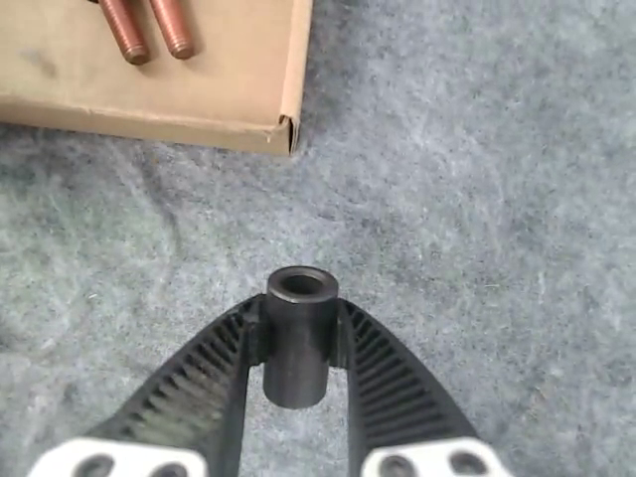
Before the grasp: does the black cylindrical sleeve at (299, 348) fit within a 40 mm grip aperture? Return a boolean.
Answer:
true
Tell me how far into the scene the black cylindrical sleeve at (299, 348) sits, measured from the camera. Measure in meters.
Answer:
0.120 m
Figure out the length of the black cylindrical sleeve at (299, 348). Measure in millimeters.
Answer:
40 mm
